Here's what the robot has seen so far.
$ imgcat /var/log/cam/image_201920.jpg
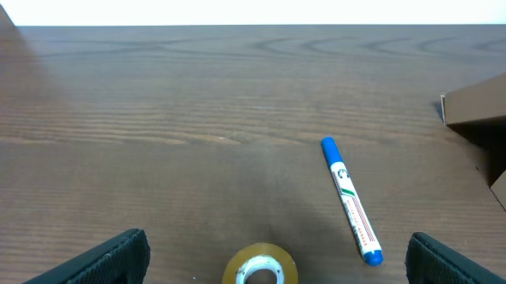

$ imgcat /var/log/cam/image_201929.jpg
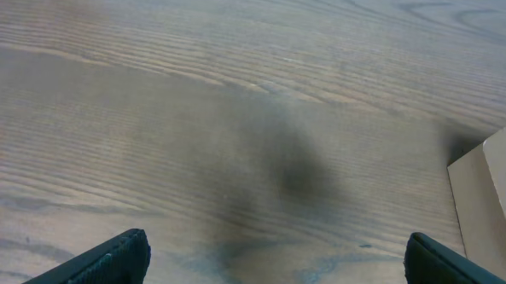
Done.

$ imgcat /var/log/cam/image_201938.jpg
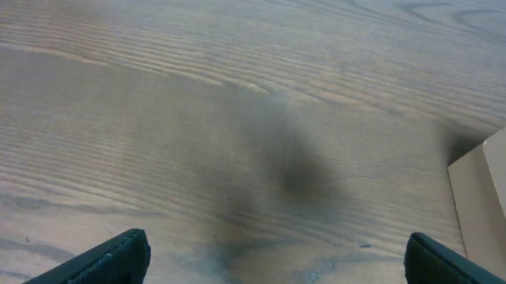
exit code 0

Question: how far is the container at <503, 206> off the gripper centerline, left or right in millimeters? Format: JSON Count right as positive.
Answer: {"right_mm": 203}

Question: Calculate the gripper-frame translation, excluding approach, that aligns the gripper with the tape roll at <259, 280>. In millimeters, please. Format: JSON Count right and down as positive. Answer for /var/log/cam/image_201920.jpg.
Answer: {"right_mm": -11, "down_mm": 116}

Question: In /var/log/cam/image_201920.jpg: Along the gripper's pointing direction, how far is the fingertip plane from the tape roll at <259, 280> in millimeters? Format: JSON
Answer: {"value_mm": 78}

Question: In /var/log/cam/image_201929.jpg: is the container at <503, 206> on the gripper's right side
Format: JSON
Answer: {"value": true}

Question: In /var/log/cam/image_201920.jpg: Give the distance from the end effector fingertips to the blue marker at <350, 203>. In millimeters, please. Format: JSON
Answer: {"value_mm": 173}

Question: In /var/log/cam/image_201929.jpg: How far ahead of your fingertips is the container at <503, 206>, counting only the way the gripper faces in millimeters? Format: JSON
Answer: {"value_mm": 125}

